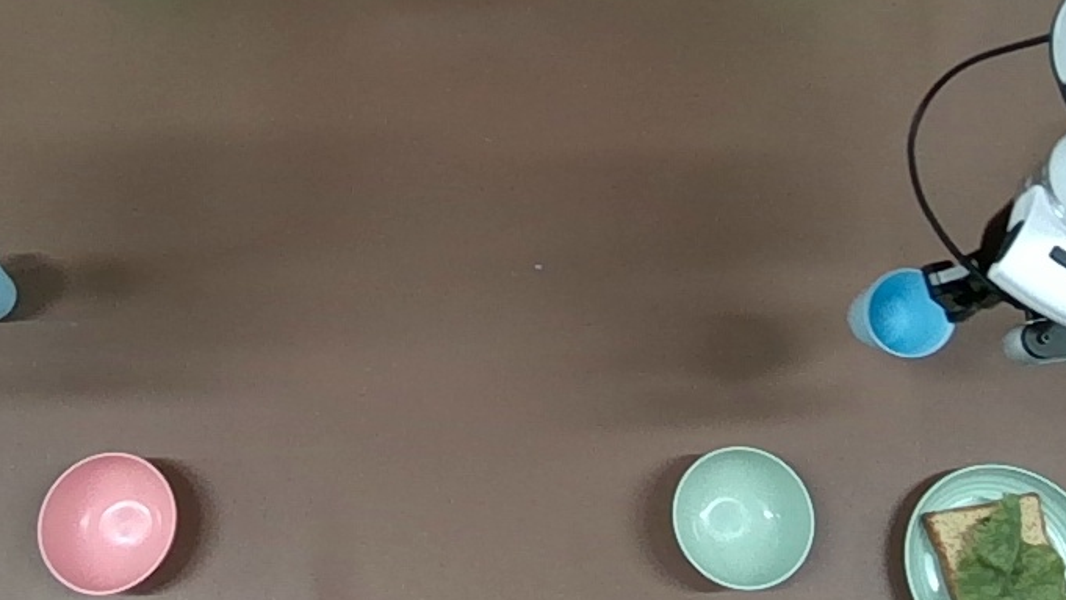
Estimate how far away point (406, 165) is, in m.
1.171
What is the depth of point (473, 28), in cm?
122.6
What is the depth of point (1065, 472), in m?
1.038
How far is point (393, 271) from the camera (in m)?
1.125
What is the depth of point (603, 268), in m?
1.119
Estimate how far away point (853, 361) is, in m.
1.077
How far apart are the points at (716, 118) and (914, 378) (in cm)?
35.5
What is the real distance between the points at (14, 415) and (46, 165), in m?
0.291
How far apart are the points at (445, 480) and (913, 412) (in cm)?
48.5
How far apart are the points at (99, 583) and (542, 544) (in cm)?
43.4
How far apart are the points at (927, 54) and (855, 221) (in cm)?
24.0
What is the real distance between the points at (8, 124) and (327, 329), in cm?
45.9
